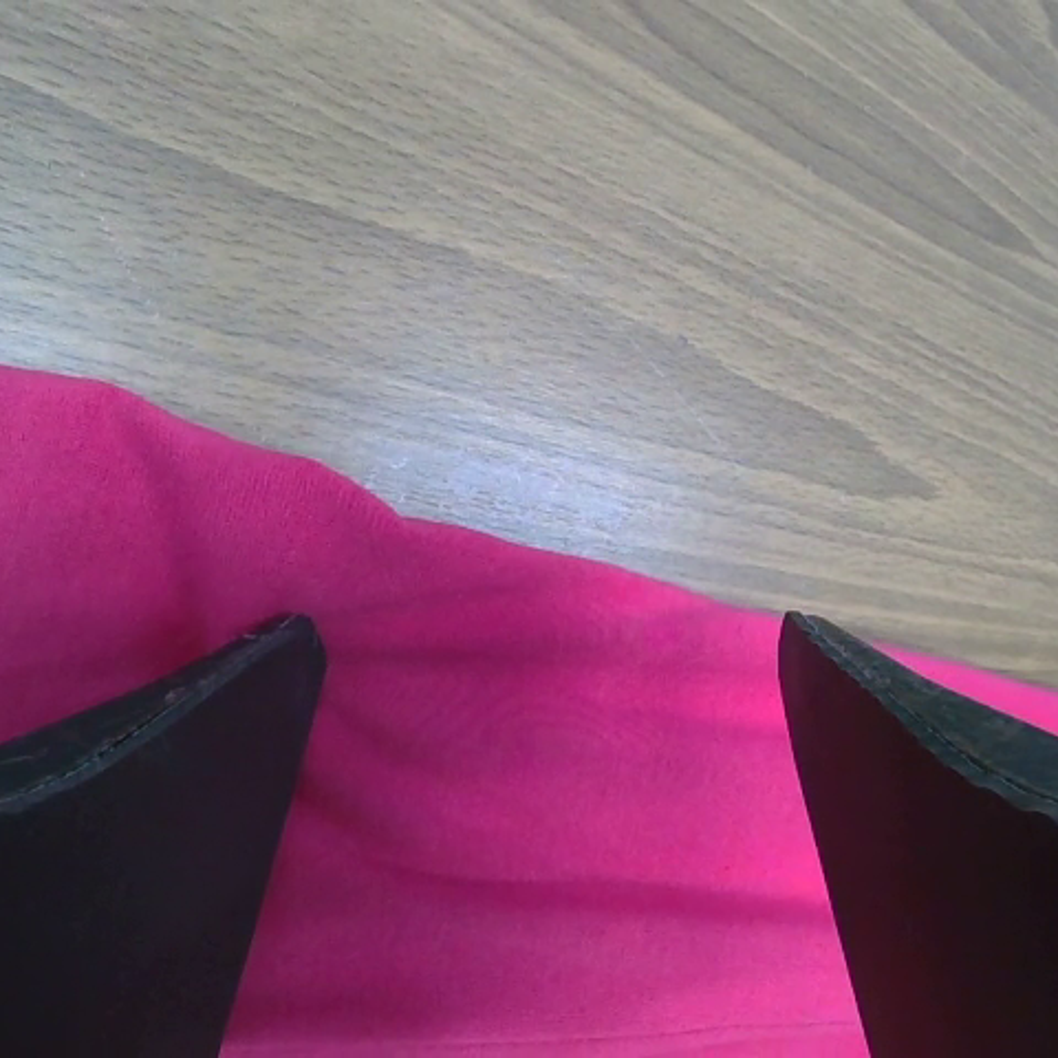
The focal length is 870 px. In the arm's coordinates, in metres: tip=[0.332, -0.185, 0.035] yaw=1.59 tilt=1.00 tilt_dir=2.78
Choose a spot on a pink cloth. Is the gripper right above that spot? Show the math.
Pink cloth: at (545, 854)
Where the gripper would land: (498, 626)
Offset right in the picture ≈ 0.012 m
Offset up in the picture ≈ -0.046 m
Picture right, in the arm's axes = (cos(yaw), sin(yaw)) = (cos(1.59), sin(1.59)) = (-0.019, 1.000)
Picture up, in the arm's axes = (-sin(yaw), cos(yaw)) = (-1.000, -0.019)
Move = offset right × picture right + offset up × picture up = 0.012 × (-0.019, 1.000) + (-0.046) × (-1.000, -0.019) = (0.046, 0.013) m
Target = tip + move = (0.332, -0.185) + (0.046, 0.013) = (0.378, -0.172) m
Distance to move = √(0.046² + 0.013²) = 0.048 m
Lined up (within 0.02 m)? 0.048 ≥ 0.02, so no
